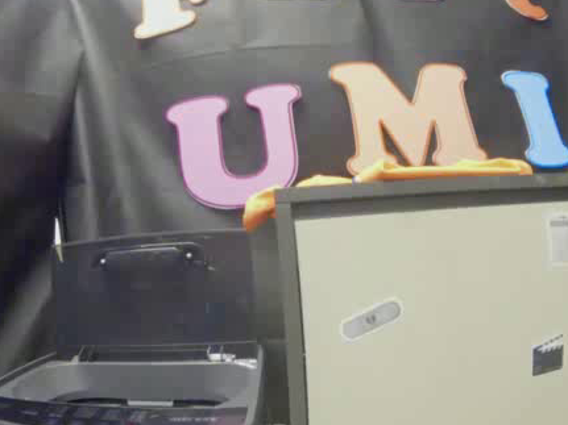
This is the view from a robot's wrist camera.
(1) Quick one: the tall cream cabinet at (450,355) or the point at (548,21), which is farther out from the camera?
Solution: point at (548,21)
(2) I want to know how far the point at (544,23) is from the camera. In inches, please. Number only.
Solution: 37.1
(3) The point at (207,253) — depth, in inches? Number only.
Solution: 25.5
(4) the depth at the point at (79,154), in inches? Number only.
Solution: 35.0
(5) Quick one: depth of the point at (204,325), in inches? Number only.
Solution: 25.0
(6) Please estimate how far the point at (544,23) lies from the point at (554,373). In inches, please. Number only.
Solution: 43.9
(7) How far is the point at (554,373) from where the picture was taken, in inches? Number only.
Solution: 13.5
(8) Check whether the distance from the camera to the point at (405,287) is below 30 inches. True or false?
Solution: true
